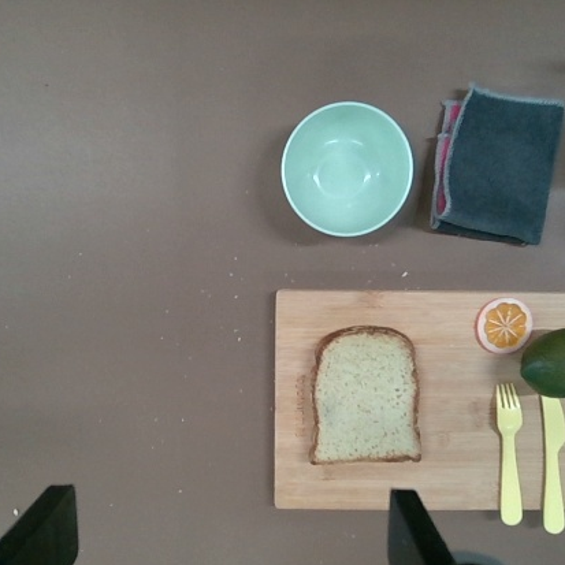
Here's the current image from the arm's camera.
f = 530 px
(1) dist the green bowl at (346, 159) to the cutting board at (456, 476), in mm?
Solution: 352 mm.
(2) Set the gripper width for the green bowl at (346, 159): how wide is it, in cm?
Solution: 11.8 cm.
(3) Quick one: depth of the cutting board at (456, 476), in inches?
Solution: 22.3 in.
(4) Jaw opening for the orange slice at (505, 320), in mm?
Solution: 57 mm.
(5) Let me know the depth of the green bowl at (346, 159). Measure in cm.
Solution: 51.2 cm.
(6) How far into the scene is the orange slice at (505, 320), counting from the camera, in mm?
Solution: 533 mm.
